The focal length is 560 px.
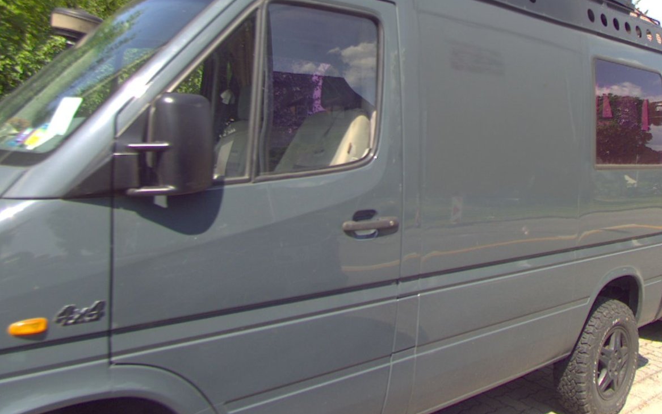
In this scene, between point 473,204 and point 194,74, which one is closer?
point 194,74

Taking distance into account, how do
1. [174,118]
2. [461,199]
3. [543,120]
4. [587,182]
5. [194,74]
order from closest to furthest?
[194,74] < [174,118] < [461,199] < [587,182] < [543,120]

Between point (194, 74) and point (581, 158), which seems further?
point (581, 158)

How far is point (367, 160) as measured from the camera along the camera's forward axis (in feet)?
7.00

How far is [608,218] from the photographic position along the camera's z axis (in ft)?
10.2

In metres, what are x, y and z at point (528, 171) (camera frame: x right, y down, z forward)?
(0.98, -0.17, 2.69)

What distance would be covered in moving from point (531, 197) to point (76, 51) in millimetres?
2450

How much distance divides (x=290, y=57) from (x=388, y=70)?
49 centimetres

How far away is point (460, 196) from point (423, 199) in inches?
8.3

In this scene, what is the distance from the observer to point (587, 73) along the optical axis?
313 centimetres

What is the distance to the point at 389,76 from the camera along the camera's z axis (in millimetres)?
2136

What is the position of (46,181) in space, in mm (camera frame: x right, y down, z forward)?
(-743, -68, 1562)

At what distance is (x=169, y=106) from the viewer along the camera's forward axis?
1.89m

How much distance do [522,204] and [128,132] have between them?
180 centimetres

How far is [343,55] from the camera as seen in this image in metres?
2.09

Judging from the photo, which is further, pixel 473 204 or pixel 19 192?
pixel 473 204

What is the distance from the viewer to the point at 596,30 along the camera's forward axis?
9.95ft

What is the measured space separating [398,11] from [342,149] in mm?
601

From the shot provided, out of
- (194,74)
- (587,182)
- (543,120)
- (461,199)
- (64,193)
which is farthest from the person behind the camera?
(543,120)

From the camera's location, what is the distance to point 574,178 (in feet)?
9.61

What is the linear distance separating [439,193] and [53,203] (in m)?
1.39

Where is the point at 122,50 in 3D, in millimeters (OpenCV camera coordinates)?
(-1161, -849, 3238)

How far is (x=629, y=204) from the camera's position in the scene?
3.27 m
